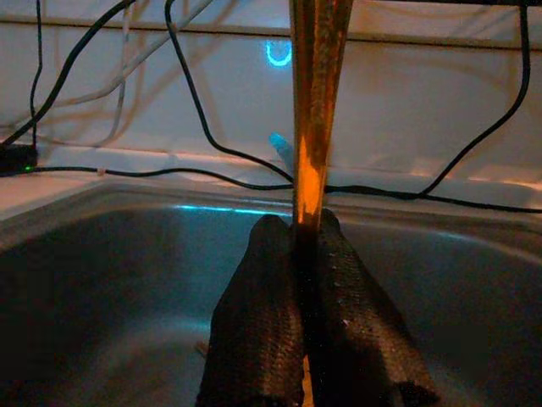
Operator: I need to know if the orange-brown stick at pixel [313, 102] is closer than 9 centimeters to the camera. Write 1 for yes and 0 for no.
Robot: 1
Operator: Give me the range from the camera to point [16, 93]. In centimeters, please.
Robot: ~46.4 centimeters
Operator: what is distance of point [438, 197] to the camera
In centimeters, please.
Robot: ~43.7 centimeters
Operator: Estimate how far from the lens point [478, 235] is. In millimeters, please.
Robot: ~354 millimeters
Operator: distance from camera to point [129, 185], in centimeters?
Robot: ~43.1 centimeters
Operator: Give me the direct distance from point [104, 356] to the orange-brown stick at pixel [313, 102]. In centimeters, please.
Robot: ~39.7 centimeters
